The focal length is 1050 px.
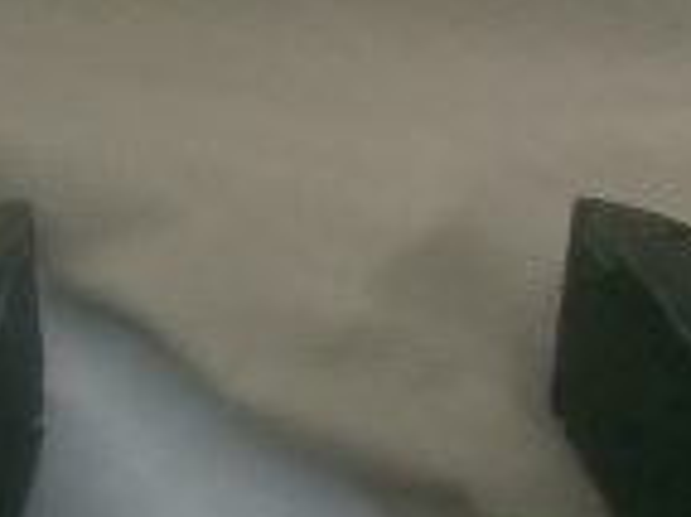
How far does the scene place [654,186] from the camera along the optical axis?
129 millimetres

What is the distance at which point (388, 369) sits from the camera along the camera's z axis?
104 millimetres

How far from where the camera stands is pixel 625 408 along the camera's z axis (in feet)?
0.302

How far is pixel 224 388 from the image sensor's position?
0.344ft

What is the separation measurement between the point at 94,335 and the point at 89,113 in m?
0.025

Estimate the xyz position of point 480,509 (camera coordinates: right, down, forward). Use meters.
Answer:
(0.012, 0.023, 0.100)

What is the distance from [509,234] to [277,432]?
32 millimetres

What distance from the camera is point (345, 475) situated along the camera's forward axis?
0.107 meters

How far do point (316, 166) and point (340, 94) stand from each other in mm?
14

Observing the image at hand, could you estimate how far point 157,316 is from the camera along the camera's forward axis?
0.350 ft

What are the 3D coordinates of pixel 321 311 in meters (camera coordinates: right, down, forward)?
(-0.003, 0.005, 0.105)

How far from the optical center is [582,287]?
0.320 ft

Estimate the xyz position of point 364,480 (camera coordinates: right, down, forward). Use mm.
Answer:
(1, 21, 104)

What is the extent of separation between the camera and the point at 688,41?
144 millimetres

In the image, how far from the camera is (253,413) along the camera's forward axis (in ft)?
0.343

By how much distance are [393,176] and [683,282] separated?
0.038 m

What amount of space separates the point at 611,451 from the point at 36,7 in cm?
7.9

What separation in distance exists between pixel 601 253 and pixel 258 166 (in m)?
0.039
